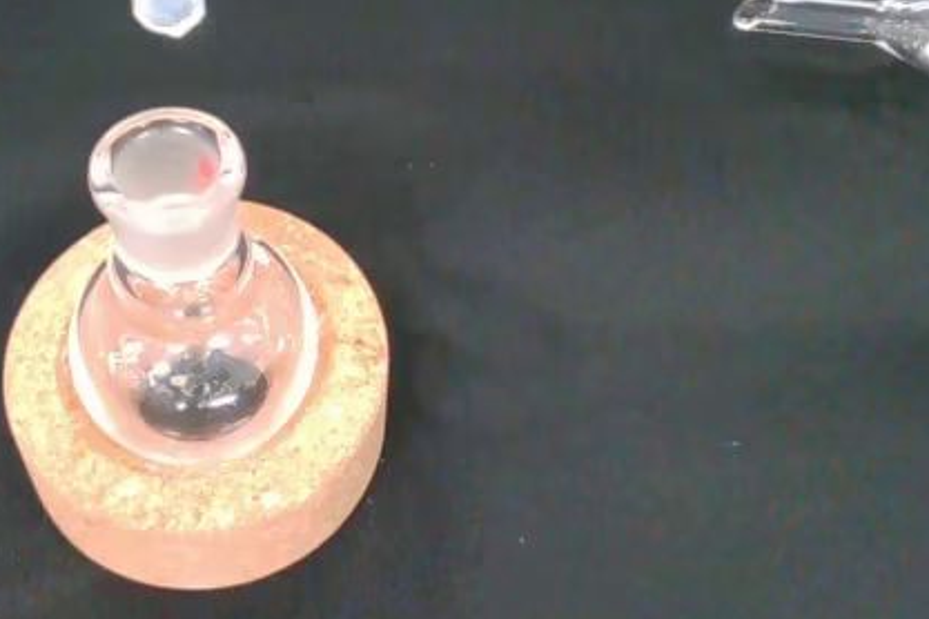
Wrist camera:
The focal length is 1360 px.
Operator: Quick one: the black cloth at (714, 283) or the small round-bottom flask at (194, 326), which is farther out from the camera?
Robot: black cloth
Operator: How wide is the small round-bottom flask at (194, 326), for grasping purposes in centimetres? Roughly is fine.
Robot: 4
